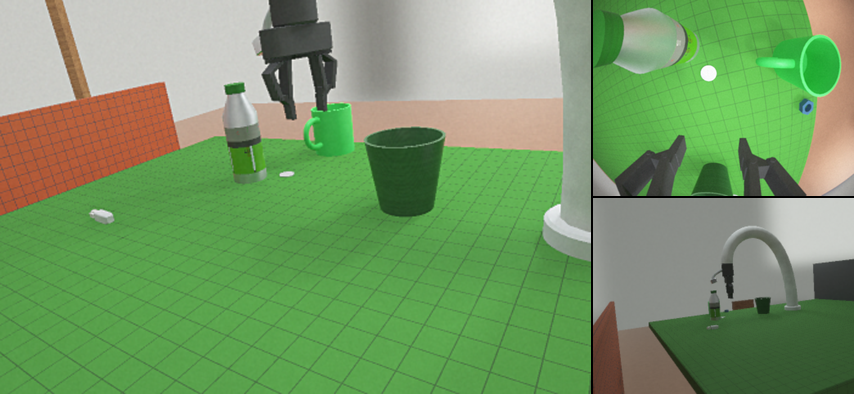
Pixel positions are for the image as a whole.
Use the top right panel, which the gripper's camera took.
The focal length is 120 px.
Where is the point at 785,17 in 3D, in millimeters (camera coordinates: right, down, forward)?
(98, -127, 145)

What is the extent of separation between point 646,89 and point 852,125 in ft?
8.18

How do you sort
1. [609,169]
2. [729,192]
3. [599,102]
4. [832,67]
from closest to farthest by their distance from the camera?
1. [832,67]
2. [729,192]
3. [599,102]
4. [609,169]

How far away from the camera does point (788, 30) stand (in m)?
0.15

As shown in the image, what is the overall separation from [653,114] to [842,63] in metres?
1.66

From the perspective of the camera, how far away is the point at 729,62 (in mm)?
174

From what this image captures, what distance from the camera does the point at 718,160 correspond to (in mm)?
244

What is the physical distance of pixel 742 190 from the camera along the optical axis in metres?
0.30

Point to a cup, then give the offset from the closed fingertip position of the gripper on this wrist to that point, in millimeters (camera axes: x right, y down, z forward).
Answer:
(713, 181), offset (-9, 114, 82)

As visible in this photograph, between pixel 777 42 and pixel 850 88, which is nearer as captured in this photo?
pixel 777 42

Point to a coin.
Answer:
[708, 73]

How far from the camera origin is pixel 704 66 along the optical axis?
17.5cm

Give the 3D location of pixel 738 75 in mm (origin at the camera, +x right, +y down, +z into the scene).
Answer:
(24, -34, 181)

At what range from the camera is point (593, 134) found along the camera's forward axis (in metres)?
0.25

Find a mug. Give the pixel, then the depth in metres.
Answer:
[814, 63], 0.145 metres

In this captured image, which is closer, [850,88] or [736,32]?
[736,32]

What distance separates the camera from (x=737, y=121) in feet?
0.68

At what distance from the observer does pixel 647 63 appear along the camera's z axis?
0.223 ft

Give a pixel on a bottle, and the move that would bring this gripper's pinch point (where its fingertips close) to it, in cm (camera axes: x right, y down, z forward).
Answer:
(641, 40), offset (-3.6, -7.6, -5.5)

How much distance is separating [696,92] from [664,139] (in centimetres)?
13.5

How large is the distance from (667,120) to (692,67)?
0.370 ft

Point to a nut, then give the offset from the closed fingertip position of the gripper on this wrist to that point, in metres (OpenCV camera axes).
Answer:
[807,108], offset (0.172, -0.024, 0.083)
